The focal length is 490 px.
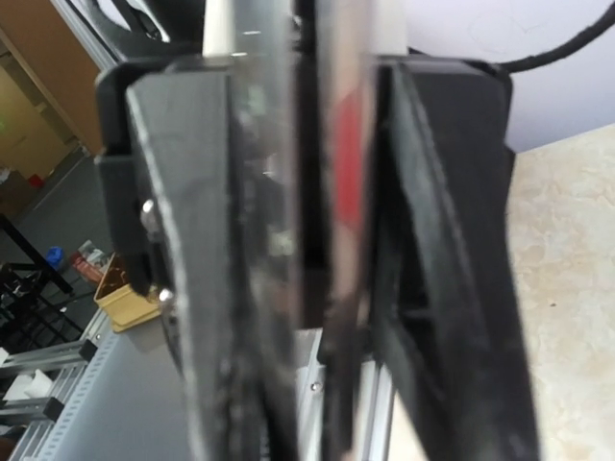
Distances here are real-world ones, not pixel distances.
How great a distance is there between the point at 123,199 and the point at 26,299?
3.231 meters

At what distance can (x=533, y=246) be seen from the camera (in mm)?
449

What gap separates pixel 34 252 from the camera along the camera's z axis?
10.621 ft

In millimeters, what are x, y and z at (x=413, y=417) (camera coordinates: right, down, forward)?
(19, 32, 81)

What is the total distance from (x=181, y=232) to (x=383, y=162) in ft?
0.156

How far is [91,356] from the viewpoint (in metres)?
0.727

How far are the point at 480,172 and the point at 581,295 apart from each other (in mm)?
373

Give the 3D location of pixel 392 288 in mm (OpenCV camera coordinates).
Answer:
(18, 12, 99)

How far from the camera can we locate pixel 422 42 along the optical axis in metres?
0.561

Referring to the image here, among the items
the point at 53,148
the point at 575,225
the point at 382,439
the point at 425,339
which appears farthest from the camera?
the point at 53,148

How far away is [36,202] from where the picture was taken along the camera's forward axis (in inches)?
191.76

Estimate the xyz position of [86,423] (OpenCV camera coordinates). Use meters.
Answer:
(-0.291, 0.259, 0.603)

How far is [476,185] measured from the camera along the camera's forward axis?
0.072m

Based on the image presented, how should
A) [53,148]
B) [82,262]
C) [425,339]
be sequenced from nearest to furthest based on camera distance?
1. [425,339]
2. [82,262]
3. [53,148]

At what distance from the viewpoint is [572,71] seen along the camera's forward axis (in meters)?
0.539

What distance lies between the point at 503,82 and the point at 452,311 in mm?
73

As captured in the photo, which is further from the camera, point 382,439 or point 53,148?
point 53,148

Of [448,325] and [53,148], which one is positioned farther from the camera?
[53,148]

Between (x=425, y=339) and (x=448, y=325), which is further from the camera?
(x=425, y=339)

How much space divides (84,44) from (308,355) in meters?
0.524

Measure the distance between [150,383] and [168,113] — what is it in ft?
1.946

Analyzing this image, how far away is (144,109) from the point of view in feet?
0.261

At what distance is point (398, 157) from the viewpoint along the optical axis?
0.088 metres
